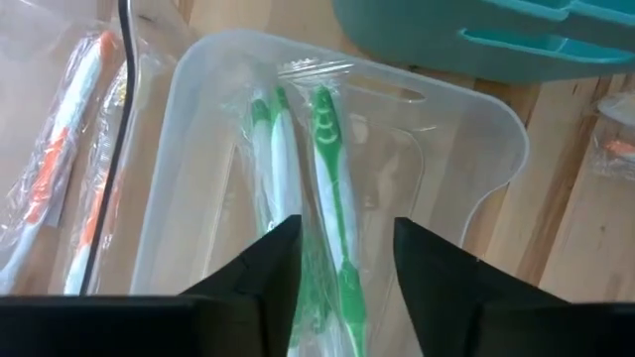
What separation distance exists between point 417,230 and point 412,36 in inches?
3.44

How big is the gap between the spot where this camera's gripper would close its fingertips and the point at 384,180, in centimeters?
10.6

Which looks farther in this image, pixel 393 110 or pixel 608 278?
pixel 608 278

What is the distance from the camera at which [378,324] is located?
22.0 centimetres

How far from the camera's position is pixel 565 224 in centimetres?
22.1

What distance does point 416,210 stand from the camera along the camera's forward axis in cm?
21.3

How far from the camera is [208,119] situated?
0.633ft

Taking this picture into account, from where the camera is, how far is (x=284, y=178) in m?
0.14

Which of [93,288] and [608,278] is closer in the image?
[93,288]

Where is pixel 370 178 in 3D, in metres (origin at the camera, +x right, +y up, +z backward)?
(0.033, 0.002, -0.208)

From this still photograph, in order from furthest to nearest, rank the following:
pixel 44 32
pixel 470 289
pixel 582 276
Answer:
1. pixel 582 276
2. pixel 44 32
3. pixel 470 289

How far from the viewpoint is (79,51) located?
185 mm

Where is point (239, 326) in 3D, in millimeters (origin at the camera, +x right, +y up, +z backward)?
(-12, -22, -48)

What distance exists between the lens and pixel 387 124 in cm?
20.5

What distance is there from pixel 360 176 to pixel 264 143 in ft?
0.28

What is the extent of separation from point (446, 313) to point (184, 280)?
18.3cm

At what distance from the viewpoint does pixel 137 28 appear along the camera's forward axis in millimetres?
188

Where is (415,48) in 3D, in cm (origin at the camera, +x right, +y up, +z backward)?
(4.5, 6.3, -15.2)

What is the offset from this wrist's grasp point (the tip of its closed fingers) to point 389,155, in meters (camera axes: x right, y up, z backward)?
(0.035, 0.036, -0.098)

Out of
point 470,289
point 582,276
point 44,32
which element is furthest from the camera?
point 582,276

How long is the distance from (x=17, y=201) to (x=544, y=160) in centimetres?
33.5

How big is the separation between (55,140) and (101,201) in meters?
0.04

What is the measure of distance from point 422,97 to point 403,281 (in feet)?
0.47

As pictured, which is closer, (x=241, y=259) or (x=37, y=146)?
(x=241, y=259)

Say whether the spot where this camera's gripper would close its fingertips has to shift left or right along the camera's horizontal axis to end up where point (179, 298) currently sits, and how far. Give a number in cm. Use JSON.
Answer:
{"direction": "left", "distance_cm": 2.6}

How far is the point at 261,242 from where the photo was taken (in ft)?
0.28

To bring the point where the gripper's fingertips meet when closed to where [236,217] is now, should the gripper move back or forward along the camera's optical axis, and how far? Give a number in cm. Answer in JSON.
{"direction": "forward", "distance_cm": 9.5}
